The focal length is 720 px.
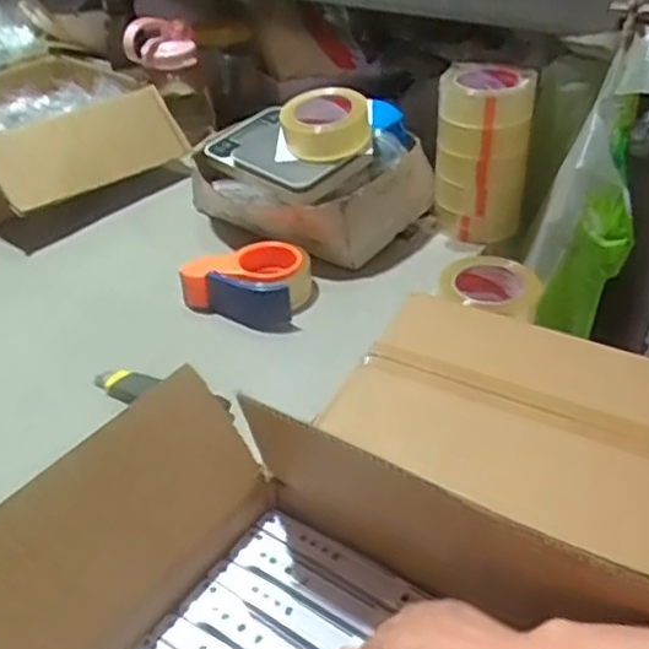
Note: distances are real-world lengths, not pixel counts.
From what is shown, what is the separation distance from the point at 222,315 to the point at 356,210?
0.685 ft

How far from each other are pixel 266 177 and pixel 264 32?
63.3 cm

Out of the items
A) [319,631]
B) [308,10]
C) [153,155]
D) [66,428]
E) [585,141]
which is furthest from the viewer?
[308,10]

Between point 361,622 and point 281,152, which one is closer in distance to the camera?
point 361,622

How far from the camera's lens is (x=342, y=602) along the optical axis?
0.545 m

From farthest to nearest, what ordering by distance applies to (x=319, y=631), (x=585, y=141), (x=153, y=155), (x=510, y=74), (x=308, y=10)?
(x=308, y=10)
(x=153, y=155)
(x=510, y=74)
(x=585, y=141)
(x=319, y=631)

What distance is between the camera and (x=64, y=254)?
100.8 centimetres

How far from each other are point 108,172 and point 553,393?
0.773 metres

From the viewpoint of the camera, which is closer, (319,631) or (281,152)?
(319,631)

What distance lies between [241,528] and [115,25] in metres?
0.998

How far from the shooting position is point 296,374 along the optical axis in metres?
0.788

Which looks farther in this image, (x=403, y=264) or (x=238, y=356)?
(x=403, y=264)

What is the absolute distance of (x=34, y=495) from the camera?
488 millimetres

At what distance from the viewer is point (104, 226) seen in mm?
1072

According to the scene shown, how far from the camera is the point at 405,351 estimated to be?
718 mm

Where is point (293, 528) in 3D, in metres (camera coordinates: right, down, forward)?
(-0.025, 0.168, 0.596)

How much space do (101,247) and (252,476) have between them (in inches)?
21.64

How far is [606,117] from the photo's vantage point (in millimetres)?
812

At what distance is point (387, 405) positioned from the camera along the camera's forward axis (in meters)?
0.663

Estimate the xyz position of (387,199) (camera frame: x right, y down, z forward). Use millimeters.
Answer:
(80, -160, 919)

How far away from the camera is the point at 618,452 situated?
0.609 m

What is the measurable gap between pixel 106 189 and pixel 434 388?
2.238 feet

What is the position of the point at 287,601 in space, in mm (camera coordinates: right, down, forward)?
(-28, 209, 547)
